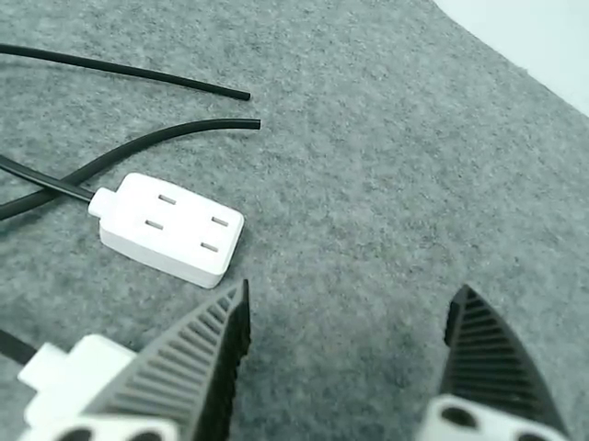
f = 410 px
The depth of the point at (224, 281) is seventeen centimetres.
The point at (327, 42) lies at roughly twenty-eight centimetres from the camera.
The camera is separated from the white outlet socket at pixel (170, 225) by sixteen centimetres.
